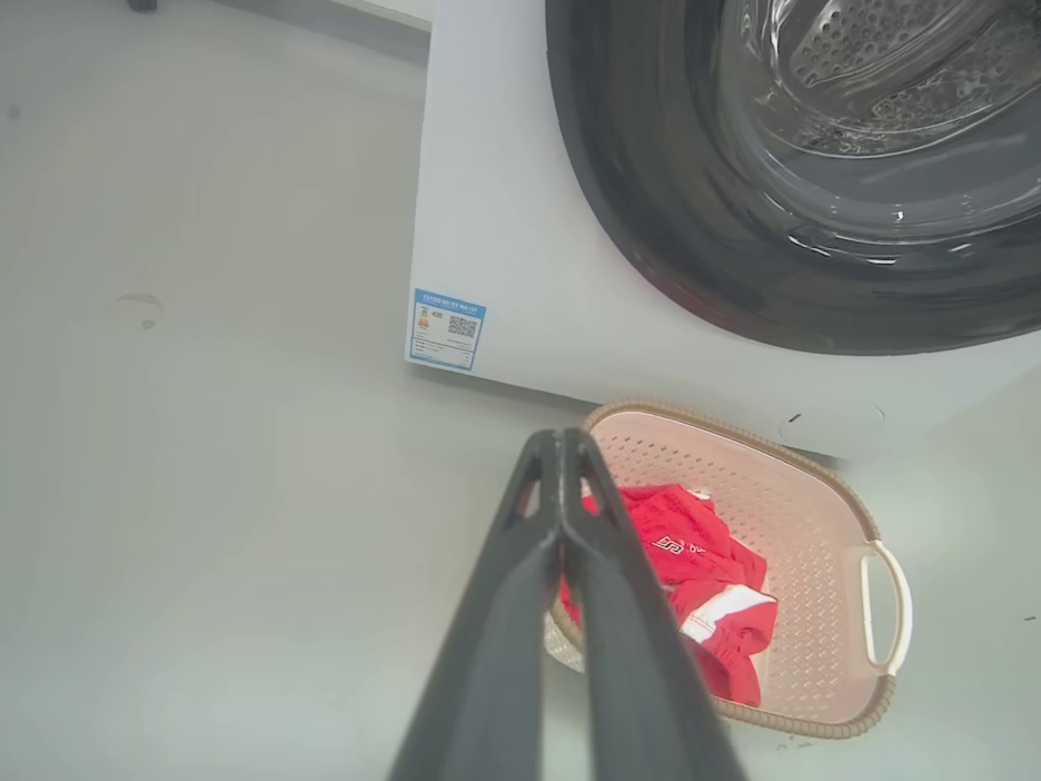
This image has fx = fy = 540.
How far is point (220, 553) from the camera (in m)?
0.475
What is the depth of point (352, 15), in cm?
93.8
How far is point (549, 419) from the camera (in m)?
0.649
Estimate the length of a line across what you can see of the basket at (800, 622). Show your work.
Real size: about 27.2 cm
Edges: (707, 419), (853, 735)
Size in the image = sqrt((853 - 707)^2 + (735 - 419)^2) = 348 px
